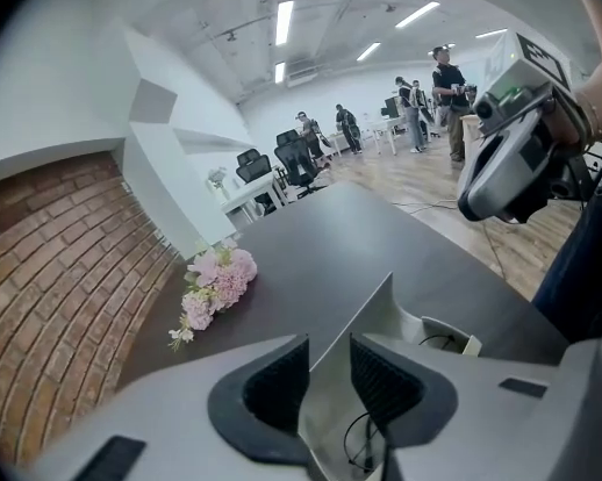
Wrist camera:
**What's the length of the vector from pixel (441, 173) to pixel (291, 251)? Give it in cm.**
Approximately 259.5 cm

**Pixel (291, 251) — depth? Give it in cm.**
Approximately 36.3 cm

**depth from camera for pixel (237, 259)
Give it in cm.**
Approximately 30.8 cm

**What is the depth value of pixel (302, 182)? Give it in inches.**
Approximately 107.9 in

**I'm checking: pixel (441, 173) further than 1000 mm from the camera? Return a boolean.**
True

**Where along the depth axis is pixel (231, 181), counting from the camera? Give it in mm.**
Approximately 2341 mm

